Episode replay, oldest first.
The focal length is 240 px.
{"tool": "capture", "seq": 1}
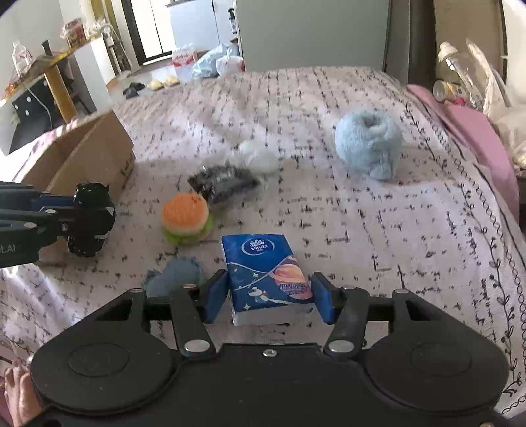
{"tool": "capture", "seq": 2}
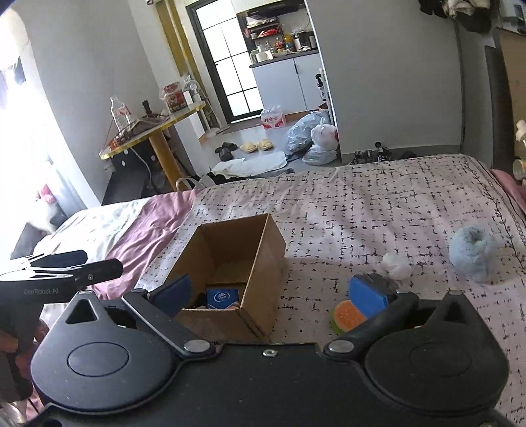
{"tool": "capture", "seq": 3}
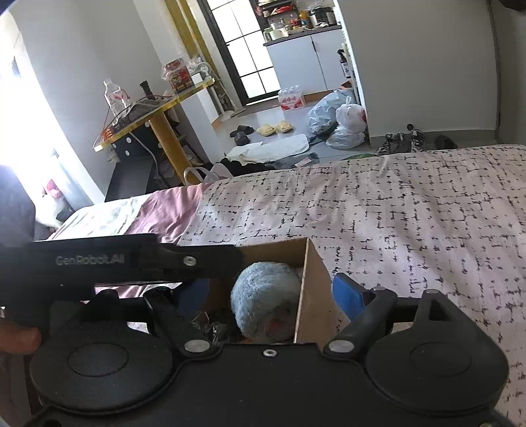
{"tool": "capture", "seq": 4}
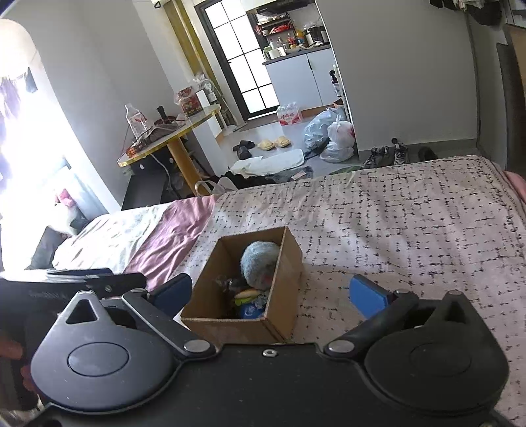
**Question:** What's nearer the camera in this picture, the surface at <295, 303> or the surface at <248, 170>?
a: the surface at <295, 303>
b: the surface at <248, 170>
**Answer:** a

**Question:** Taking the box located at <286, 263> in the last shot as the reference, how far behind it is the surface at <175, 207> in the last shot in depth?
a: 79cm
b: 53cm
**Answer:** b

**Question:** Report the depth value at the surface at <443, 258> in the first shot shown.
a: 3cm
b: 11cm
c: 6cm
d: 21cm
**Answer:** d

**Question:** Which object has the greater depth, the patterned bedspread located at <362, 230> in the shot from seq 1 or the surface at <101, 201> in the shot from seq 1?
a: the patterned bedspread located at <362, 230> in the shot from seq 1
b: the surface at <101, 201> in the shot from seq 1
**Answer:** a

